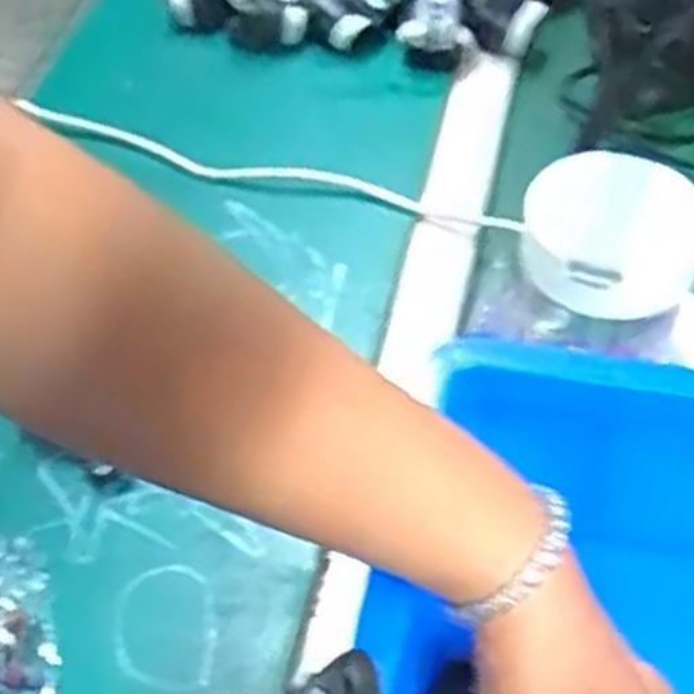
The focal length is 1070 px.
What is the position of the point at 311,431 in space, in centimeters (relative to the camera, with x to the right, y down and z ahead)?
(-1.1, 2.7, 34.1)

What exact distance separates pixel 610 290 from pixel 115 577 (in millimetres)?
276

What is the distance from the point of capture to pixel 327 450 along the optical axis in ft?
1.14

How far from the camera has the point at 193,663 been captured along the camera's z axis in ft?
1.62

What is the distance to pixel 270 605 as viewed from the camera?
1.685ft

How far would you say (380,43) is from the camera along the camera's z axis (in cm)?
84.1

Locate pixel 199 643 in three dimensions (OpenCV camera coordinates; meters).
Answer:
(-0.069, 0.140, 0.502)

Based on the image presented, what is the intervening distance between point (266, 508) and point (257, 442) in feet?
0.10

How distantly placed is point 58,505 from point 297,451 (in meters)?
0.26

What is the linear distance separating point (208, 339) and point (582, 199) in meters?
0.22

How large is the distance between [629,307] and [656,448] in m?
0.07

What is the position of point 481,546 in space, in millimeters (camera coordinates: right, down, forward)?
(46, 68, 355)

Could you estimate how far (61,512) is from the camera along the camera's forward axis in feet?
1.84

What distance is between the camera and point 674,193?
0.48 metres

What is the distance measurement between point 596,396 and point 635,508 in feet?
0.28

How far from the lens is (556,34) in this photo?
2.704 feet

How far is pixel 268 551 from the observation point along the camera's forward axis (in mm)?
532

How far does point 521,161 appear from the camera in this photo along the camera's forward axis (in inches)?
31.39
